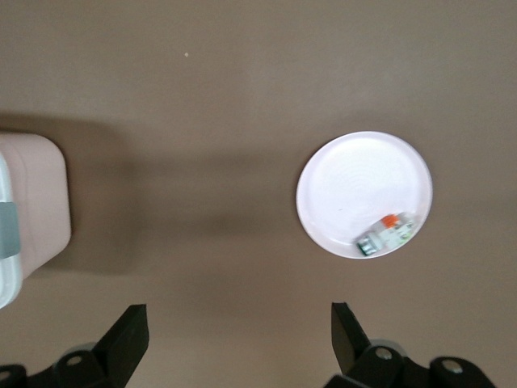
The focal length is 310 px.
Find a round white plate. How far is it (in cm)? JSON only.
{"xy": [365, 177], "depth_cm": 44.5}
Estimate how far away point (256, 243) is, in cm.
48.9
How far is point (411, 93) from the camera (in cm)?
41.5
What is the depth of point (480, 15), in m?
0.386
